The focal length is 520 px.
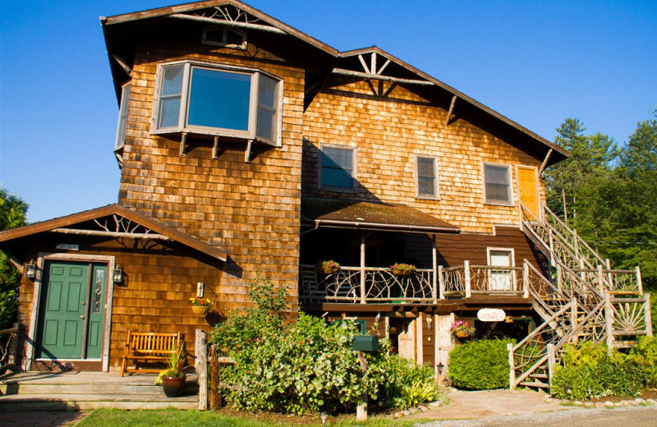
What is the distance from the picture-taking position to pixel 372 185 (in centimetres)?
1720

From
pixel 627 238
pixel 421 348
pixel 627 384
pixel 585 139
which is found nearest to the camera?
pixel 627 384

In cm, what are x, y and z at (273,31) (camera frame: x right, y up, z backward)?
(-133, 437, -1261)

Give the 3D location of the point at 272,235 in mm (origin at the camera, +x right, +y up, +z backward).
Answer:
(-1319, -510, -12312)

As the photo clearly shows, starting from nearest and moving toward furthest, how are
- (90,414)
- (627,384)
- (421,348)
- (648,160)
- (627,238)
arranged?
(90,414)
(627,384)
(421,348)
(627,238)
(648,160)

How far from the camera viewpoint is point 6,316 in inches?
512

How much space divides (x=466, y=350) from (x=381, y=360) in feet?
15.7

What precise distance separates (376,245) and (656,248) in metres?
20.6

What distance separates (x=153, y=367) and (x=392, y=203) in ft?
30.0

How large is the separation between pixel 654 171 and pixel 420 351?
27627 mm

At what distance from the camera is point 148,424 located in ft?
25.8

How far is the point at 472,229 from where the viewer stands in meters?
17.8

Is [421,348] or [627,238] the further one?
[627,238]

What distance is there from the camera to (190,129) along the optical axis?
39.2 ft

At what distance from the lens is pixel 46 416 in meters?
8.51

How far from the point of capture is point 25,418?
832cm

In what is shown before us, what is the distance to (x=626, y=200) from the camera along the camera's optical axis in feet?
111

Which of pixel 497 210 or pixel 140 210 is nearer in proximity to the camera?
pixel 140 210

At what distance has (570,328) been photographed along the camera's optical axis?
43.7ft

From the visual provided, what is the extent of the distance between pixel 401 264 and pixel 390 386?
521 centimetres

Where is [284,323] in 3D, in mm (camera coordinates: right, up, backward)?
(-1007, -2513, -12031)

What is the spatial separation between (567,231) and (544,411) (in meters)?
9.06

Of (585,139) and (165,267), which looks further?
(585,139)
